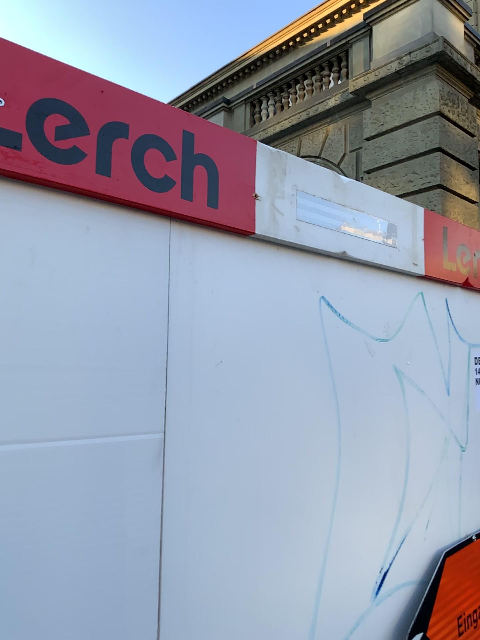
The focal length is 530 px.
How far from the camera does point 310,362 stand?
910mm

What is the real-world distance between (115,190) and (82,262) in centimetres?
10

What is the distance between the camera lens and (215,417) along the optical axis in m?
0.76

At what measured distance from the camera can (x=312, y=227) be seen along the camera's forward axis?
2.98ft

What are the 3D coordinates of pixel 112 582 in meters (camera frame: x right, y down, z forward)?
(-0.15, 0.32, 0.64)

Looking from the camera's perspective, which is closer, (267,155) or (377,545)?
(267,155)

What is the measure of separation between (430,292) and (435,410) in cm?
26

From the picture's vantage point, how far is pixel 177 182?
0.72m

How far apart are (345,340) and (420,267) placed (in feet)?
0.93

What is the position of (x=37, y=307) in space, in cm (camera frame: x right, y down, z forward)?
(-23, -1, 60)

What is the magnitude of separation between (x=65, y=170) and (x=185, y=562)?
0.52 m

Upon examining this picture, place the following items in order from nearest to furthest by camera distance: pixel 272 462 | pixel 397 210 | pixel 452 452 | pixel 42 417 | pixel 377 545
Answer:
pixel 42 417 < pixel 272 462 < pixel 377 545 < pixel 397 210 < pixel 452 452

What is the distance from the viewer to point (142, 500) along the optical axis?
671 millimetres

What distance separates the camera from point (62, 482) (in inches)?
23.9

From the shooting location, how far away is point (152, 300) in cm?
70

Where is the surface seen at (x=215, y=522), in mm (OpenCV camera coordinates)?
(-34, 295, 749)

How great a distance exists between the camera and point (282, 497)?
2.76ft

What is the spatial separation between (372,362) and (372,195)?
0.33 m

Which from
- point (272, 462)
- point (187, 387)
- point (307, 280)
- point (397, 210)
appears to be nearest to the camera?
point (187, 387)

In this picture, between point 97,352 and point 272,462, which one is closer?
point 97,352

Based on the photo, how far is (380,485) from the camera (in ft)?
3.33

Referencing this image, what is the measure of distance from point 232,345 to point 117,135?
33cm
